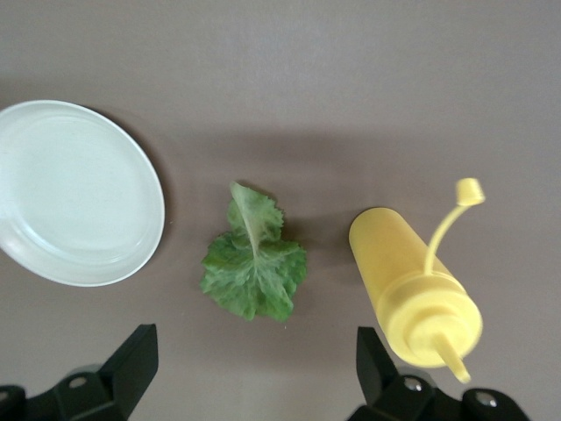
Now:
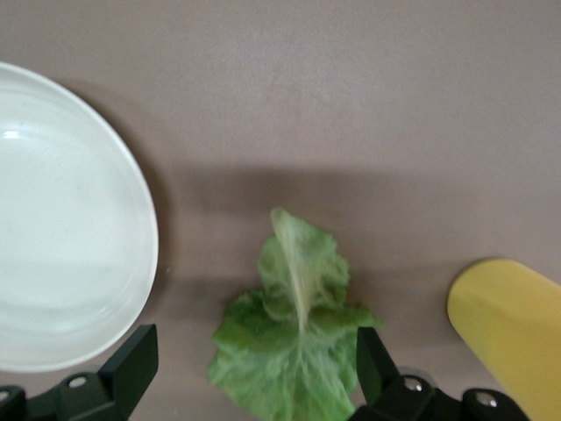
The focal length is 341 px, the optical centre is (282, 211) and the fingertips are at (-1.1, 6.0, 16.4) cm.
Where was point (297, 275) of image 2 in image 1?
[247, 221]
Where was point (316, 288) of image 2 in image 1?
[262, 229]
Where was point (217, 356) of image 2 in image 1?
[205, 274]
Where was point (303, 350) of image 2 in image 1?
[257, 268]
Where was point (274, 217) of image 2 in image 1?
[231, 186]
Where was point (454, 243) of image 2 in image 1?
[351, 197]
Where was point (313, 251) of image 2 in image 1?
[257, 206]
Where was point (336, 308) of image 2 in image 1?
[276, 241]
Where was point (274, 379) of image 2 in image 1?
[242, 287]
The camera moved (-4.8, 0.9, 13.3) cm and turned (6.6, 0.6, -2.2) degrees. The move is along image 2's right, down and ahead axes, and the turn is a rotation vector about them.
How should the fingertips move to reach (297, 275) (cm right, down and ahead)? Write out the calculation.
Same point in image 1: (247, 221)
Lens distortion: small
Corrected for the turn = (247, 221) rotated by (-6.6, -0.6, 2.2) degrees = (242, 259)
Parallax in x = 242 - 297 = -55 px
Pixels from centre = 242 - 282 = -40 px
Depth = (focal length * move right - pixels from centre * move ahead) / parallax = (341 * (-4.8) - (-40) * 13.3) / (-55) = (-1636.8 - (-532)) / (-55) = -1104.8 / (-55) = 20.1 cm
Right of the camera = (x - centre x) * depth / focal length = (297 - 282) * 20.1 / 341 = 0.9 cm
Down from the camera = (y - centre y) * depth / focal length = (275 - 211) * 20.1 / 341 = 3.8 cm
From the fingertips = (right, down, depth) - fingertips = (0.9, 3.8, 20.1) - (-1.1, 6.0, 16.4) = (2.0, -2.2, 3.7) cm
If I closed now, would that point be between the fingertips? no
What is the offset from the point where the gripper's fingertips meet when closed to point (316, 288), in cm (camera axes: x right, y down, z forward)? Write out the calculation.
Same point in image 1: (262, 229)
Lens distortion: small
Corrected for the turn = (262, 229) rotated by (-6.6, -0.6, 2.2) degrees = (257, 268)
Parallax in x = 257 - 316 = -59 px
Pixels from centre = 257 - 282 = -25 px
Depth = (focal length * move right - pixels from centre * move ahead) / parallax = (341 * (-4.8) - (-25) * 13.3) / (-59) = (-1636.8 - (-332.5)) / (-59) = -1304.3 / (-59) = 22.1 cm
Right of the camera = (x - centre x) * depth / focal length = (316 - 282) * 22.1 / 341 = 2.2 cm
Down from the camera = (y - centre y) * depth / focal length = (288 - 211) * 22.1 / 341 = 5.0 cm
From the fingertips = (right, down, depth) - fingertips = (2.2, 5.0, 22.1) - (-1.1, 6.0, 16.4) = (3.3, -1.0, 5.7) cm
If I closed now, would that point be between the fingertips? no
